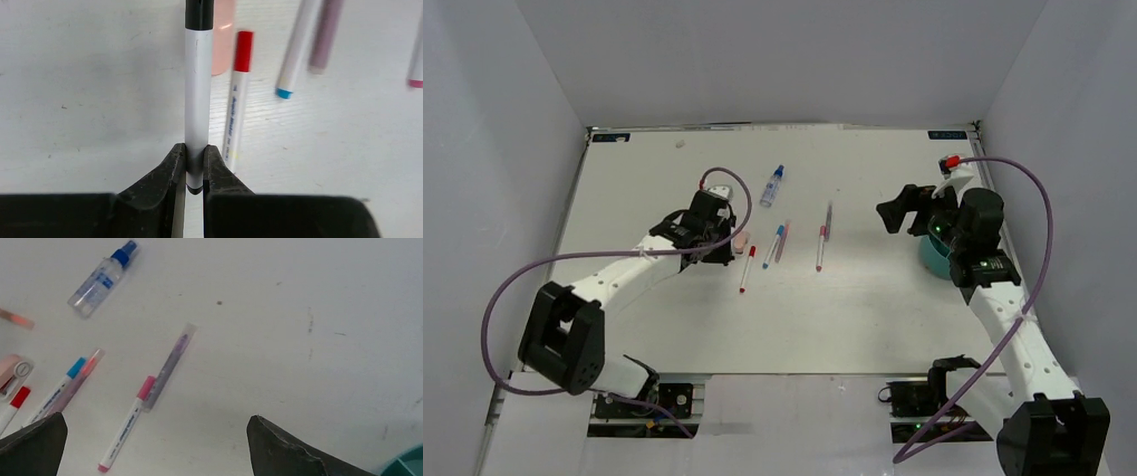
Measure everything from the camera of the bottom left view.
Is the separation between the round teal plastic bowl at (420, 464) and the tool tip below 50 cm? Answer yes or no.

Yes.

